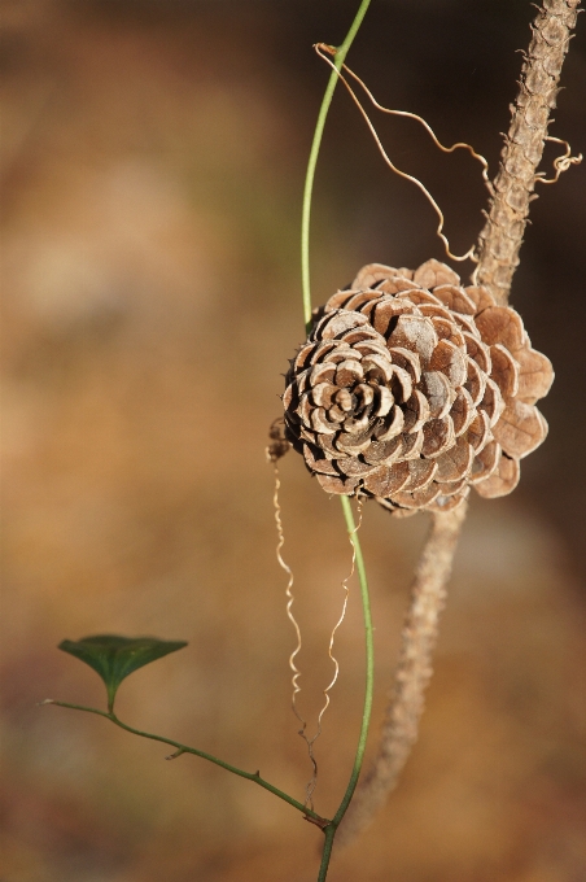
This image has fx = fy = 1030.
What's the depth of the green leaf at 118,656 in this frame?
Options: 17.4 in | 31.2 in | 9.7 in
9.7 in
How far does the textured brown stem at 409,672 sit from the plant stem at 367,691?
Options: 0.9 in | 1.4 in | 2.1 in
2.1 in
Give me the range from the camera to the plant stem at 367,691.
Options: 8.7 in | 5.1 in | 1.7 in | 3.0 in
8.7 in
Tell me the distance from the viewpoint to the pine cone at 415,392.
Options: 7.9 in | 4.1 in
7.9 in
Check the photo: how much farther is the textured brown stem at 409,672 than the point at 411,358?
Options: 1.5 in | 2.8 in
2.8 in
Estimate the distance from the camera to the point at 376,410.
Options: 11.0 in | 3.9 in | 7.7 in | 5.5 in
7.7 in
